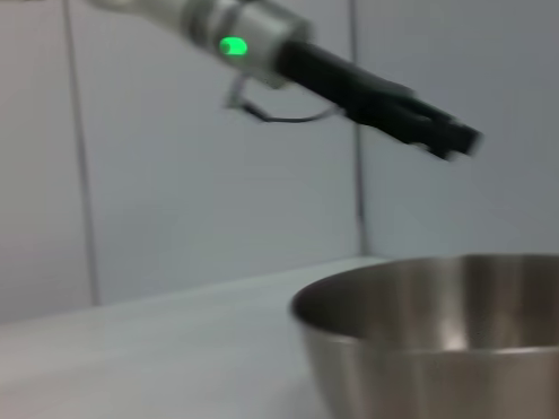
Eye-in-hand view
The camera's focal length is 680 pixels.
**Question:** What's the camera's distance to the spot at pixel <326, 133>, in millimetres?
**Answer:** That's 1043 mm.

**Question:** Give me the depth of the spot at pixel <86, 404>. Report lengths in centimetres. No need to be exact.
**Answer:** Somewhere near 53 cm.

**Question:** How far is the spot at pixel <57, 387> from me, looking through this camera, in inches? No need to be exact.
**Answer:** Roughly 23 in from the viewpoint.

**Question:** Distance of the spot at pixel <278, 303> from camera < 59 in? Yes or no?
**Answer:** yes

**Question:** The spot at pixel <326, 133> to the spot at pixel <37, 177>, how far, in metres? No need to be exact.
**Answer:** Estimated: 0.42 m.

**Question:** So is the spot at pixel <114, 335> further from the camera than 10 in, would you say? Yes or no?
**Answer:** yes

